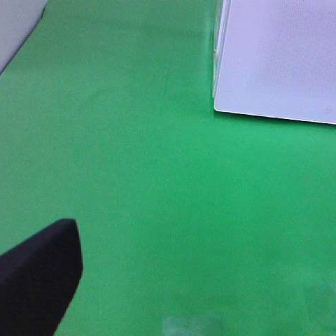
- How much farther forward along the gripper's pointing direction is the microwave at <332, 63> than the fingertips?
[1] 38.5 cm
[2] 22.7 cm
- [2] 22.7 cm
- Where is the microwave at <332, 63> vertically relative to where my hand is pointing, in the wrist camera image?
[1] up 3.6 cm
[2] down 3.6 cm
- [1] up 3.6 cm
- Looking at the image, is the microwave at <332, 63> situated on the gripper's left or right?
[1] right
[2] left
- [1] right
